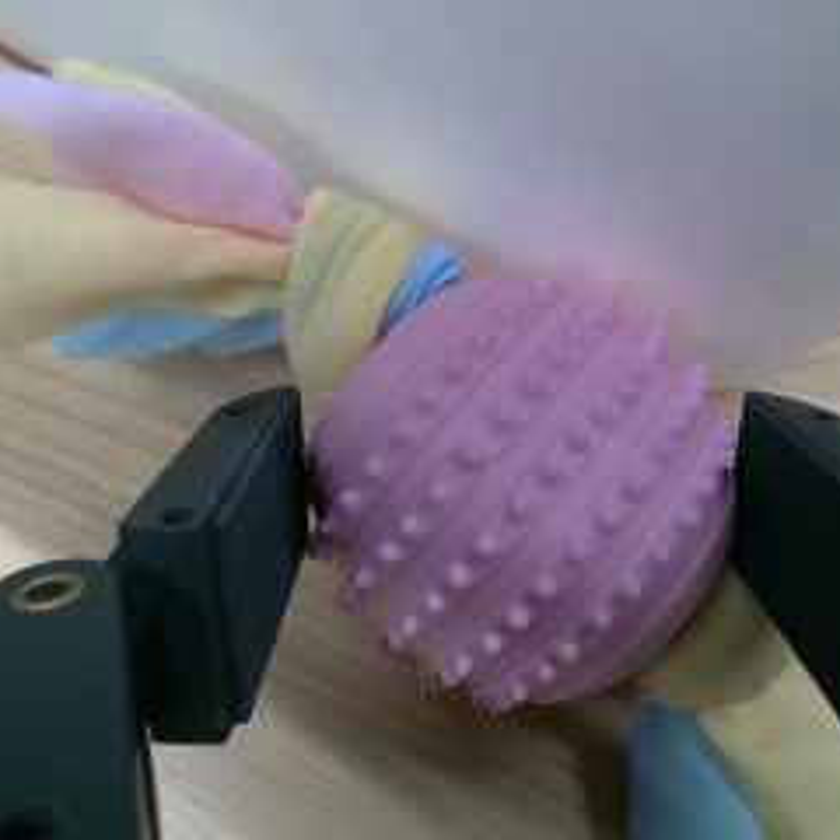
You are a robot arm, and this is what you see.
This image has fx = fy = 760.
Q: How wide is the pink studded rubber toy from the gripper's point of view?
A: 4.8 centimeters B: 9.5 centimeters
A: A
